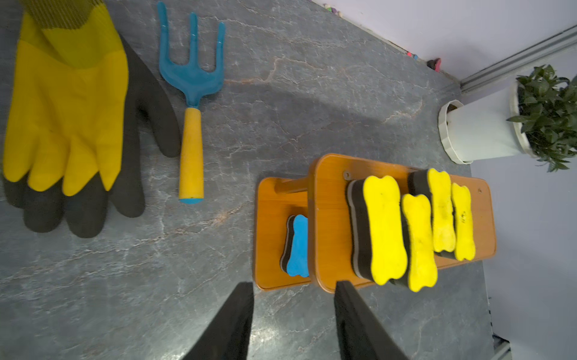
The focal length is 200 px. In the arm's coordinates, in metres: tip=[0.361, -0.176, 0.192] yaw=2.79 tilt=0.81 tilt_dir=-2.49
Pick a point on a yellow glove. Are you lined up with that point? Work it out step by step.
Yellow glove: at (66, 102)
Spot straight below the gripper: (221, 248)
Gap right in the image ≈ -0.146 m
Gap up in the image ≈ 0.131 m
Image right, in the arm's axes = (cos(yaw), sin(yaw)) = (cos(2.79), sin(2.79)) = (-0.939, 0.344)
Image up, in the arm's axes = (-sin(yaw), cos(yaw)) = (-0.344, -0.939)
Move = gap right · image right + gap up · image up = -0.146 · (-0.939, 0.344) + 0.131 · (-0.344, -0.939) = (0.092, -0.173) m
Goal = tip + move = (0.361, -0.176) + (0.092, -0.173) = (0.453, -0.349) m
Length of the move = √(0.092² + (-0.173)²) = 0.196 m
Lined up (within 0.02 m)? 0.196 ≥ 0.02, so no
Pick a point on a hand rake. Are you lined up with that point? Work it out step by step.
Hand rake: at (192, 124)
Spot straight below the gripper: (221, 248)
Gap right in the image ≈ -0.042 m
Gap up in the image ≈ 0.130 m
Image right, in the arm's axes = (cos(yaw), sin(yaw)) = (cos(2.79), sin(2.79)) = (-0.939, 0.344)
Image up, in the arm's axes = (-sin(yaw), cos(yaw)) = (-0.344, -0.939)
Move = gap right · image right + gap up · image up = -0.042 · (-0.939, 0.344) + 0.130 · (-0.344, -0.939) = (-0.005, -0.137) m
Goal = tip + move = (0.361, -0.176) + (-0.005, -0.137) = (0.356, -0.313) m
Length of the move = √((-0.005)² + (-0.137)²) = 0.137 m
Lined up (within 0.02 m)? 0.137 ≥ 0.02, so no
